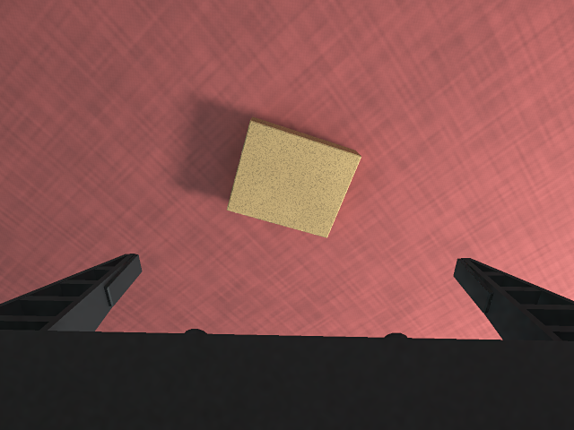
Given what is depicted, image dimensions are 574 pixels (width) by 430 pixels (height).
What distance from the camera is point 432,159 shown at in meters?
0.27

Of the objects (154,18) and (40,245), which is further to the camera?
(40,245)

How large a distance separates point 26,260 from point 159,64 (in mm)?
234

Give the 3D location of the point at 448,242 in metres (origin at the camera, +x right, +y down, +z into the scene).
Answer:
(0.159, 0.027, 0.306)

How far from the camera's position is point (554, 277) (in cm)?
32.6

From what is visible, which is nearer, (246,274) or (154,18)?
(154,18)

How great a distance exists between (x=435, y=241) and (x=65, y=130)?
0.34m

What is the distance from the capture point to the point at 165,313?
0.34 metres

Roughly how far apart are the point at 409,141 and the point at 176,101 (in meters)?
0.19

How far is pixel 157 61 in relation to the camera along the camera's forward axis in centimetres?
23.6

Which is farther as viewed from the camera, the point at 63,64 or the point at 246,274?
the point at 246,274

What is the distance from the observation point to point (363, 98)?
0.821 feet

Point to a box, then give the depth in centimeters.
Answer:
(291, 178), 25.3 centimeters

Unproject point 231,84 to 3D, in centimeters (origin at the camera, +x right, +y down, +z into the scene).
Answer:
(-4.3, -10.2, 24.4)

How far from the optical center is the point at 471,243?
0.31 m

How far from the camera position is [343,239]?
0.30 metres

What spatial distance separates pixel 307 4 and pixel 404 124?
0.12m

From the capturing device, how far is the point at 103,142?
260mm
